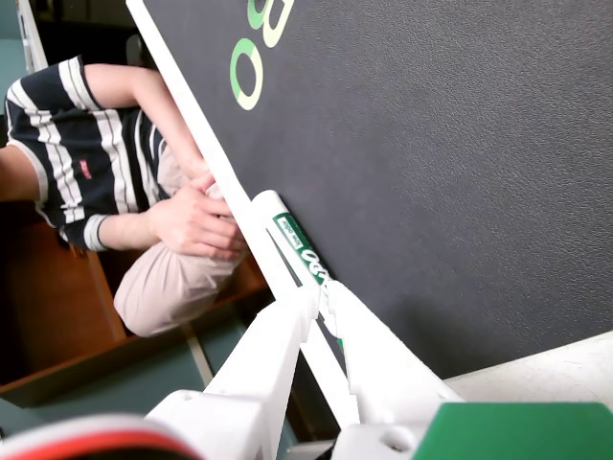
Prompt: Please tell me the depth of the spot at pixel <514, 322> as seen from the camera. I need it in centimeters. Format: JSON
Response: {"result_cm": 9.8}

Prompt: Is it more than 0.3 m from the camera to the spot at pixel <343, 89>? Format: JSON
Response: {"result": false}

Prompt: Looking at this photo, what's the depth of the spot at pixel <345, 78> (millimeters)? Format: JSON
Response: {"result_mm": 127}

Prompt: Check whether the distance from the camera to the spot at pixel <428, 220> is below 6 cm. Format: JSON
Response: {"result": false}

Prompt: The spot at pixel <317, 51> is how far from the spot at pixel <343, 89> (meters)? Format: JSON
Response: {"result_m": 0.030}

